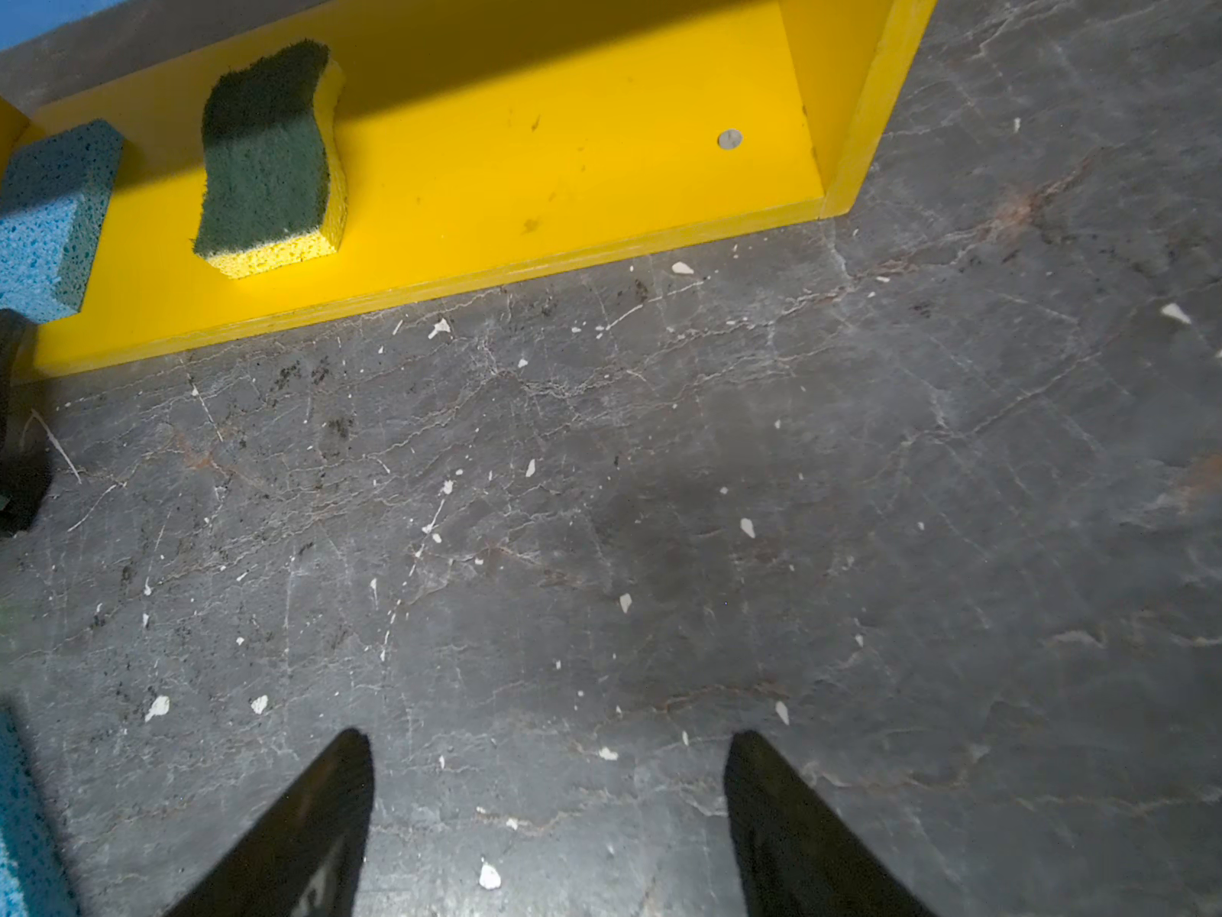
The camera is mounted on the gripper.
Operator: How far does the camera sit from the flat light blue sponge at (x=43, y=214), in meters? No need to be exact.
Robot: 0.30 m or so.
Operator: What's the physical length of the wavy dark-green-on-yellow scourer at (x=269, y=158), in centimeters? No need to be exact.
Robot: My estimate is 11 cm.
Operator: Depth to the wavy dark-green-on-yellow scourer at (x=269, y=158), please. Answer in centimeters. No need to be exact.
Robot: Somewhere near 25 cm.
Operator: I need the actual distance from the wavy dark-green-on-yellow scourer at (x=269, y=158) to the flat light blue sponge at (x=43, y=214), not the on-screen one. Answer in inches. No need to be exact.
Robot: It comes to 7 in.
